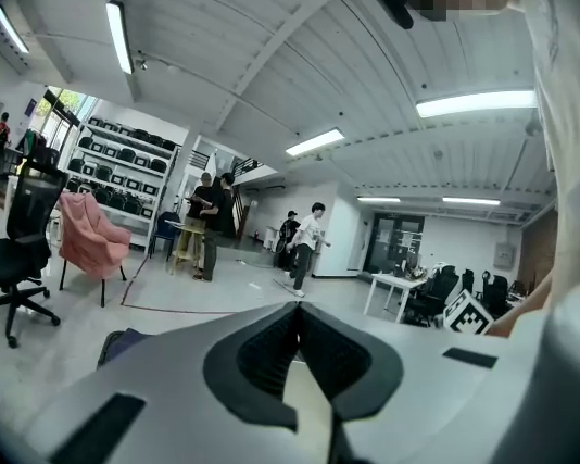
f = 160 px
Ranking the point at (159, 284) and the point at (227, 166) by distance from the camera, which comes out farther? the point at (227, 166)
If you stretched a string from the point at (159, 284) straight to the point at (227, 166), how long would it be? 6.30 m
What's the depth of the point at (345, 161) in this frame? 3.31 m
